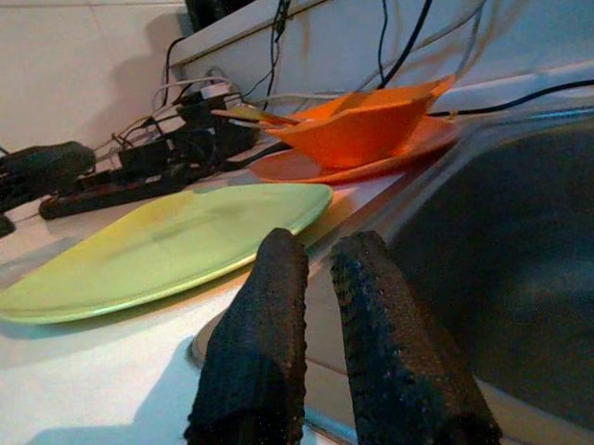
In this image, the depth of point x=329, y=188 is roughly 28 cm.
The segment joining point x=510, y=260 and point x=495, y=321 has a length of 6 cm.
The z-distance from the camera to point x=510, y=260 is 37 cm.
The camera sees point x=484, y=38 at a depth of 45 cm.
In camera coordinates, point x=369, y=182 has a depth of 32 cm.
When point x=392, y=298 and point x=327, y=170 are compared by camera distance, the farther is point x=327, y=170.
The camera is separated from point x=495, y=321 by 35 cm.
